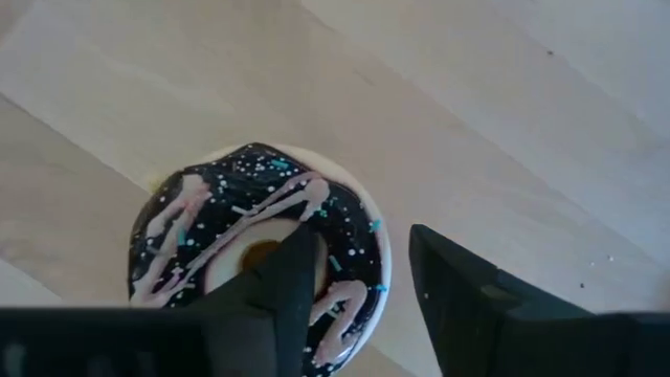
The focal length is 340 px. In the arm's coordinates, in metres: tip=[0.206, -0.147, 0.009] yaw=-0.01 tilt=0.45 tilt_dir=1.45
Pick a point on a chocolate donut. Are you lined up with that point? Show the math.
Chocolate donut: pixel (345, 263)
Where the gripper would land: (370, 246)
Gap right in the picture ≈ -0.008 m
Gap up in the picture ≈ -0.004 m
Picture right, in the arm's axes = (cos(yaw), sin(yaw)) = (cos(-0.01), sin(-0.01)) = (1.000, -0.010)
Picture up, in the arm's axes = (-sin(yaw), cos(yaw)) = (0.010, 1.000)
Move = gap right · picture right + gap up · picture up = -0.008 · (1.000, -0.010) + (-0.004) · (0.010, 1.000) = (-0.008, -0.004) m
Target = tip + move = (0.206, -0.147) + (-0.008, -0.004) = (0.198, -0.151) m
Length of the move = √((-0.008)² + (-0.004)²) = 0.009 m
Lined up (within 0.02 m)? 0.009 < 0.02, so yes
